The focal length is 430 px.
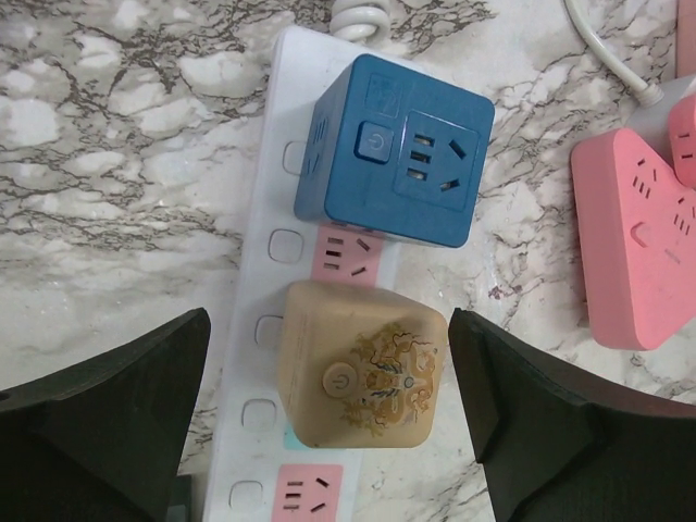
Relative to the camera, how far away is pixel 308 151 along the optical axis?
19.4 centimetres

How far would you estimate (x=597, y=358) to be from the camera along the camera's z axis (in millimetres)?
304

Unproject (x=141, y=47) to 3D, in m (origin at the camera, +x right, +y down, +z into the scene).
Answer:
(-0.102, -0.106, 0.205)

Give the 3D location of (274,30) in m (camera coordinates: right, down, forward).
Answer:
(-0.040, -0.123, 0.221)

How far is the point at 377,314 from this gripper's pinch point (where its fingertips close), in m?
0.018

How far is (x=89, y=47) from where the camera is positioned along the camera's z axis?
7.83 inches

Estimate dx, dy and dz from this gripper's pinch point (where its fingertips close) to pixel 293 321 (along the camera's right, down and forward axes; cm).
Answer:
(-1.8, 0.5, 3.2)

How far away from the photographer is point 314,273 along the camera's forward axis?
0.209 meters

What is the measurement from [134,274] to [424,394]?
0.153 metres

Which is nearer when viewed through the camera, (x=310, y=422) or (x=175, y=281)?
(x=310, y=422)

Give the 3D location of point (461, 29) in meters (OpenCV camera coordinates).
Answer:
(0.065, -0.140, 0.251)

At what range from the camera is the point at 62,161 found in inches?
7.88

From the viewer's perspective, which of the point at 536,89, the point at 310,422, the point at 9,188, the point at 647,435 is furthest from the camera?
the point at 536,89

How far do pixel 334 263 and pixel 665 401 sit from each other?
15.4 cm

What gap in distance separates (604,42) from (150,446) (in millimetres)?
339

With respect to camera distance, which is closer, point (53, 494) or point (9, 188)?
point (53, 494)

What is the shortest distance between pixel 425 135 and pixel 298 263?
87 mm

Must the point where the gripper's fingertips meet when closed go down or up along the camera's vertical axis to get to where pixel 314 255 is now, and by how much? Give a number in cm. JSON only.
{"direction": "up", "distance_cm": 2.4}

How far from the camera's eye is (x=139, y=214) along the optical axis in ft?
0.695

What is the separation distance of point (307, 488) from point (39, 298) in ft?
0.532

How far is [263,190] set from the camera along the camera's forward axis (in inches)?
7.82

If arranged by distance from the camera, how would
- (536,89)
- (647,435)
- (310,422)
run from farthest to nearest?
(536,89) → (310,422) → (647,435)

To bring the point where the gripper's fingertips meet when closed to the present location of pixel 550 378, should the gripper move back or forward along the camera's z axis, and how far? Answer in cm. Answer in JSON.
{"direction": "back", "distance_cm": 6.3}

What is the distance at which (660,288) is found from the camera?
256 mm

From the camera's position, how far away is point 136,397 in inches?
3.81

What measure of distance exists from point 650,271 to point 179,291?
27.1cm

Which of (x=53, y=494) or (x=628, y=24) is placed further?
(x=628, y=24)
